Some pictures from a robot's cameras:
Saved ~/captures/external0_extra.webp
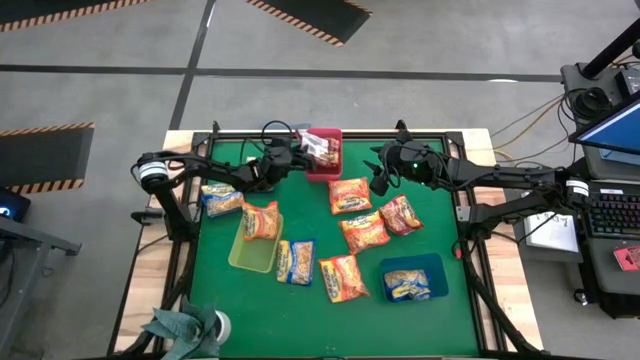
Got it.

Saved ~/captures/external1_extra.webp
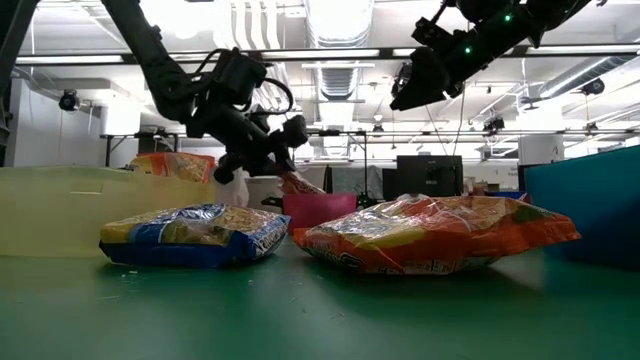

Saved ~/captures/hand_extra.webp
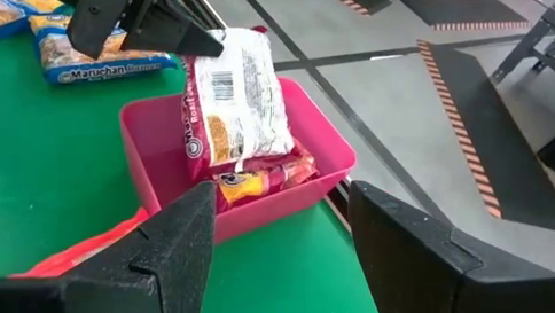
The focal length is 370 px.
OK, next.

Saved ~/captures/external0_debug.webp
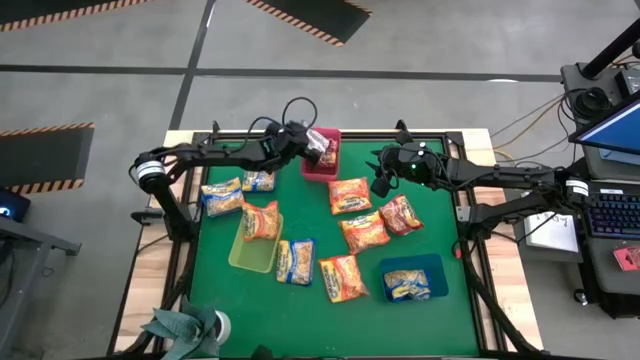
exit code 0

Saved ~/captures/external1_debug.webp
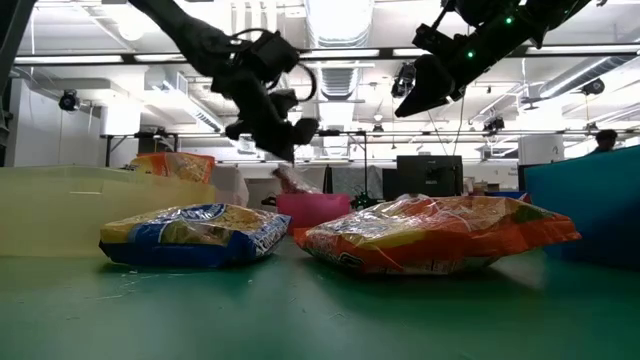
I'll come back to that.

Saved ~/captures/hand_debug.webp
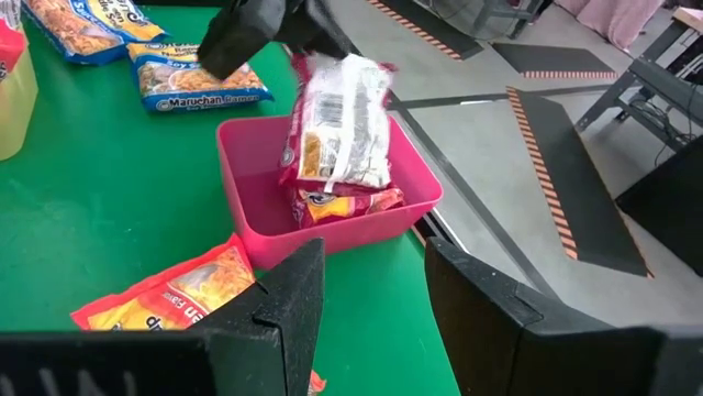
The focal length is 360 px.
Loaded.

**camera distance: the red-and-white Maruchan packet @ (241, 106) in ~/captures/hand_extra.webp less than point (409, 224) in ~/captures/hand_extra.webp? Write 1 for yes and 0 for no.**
0

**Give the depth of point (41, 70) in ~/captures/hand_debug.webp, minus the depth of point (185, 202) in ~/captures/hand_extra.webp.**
28.4cm.

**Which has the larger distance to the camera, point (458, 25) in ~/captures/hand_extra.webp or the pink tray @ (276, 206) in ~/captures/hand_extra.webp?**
Point (458, 25) in ~/captures/hand_extra.webp.

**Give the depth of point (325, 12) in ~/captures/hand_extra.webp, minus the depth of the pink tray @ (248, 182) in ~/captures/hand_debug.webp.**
213.6cm.

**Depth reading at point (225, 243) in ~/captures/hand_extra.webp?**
About 32.7cm.

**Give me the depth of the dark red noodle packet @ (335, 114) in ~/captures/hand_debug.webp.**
About 30.7cm.

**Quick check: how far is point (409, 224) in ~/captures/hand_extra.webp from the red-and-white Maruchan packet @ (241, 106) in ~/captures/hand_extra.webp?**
About 24.8cm.

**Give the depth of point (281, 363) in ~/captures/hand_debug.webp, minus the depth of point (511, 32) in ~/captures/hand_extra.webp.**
-317.1cm.

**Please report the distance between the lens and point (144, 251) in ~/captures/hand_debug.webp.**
About 28.8cm.

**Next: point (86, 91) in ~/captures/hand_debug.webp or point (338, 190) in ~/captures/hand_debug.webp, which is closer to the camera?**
Point (338, 190) in ~/captures/hand_debug.webp.

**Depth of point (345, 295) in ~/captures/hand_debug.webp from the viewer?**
About 31.6cm.

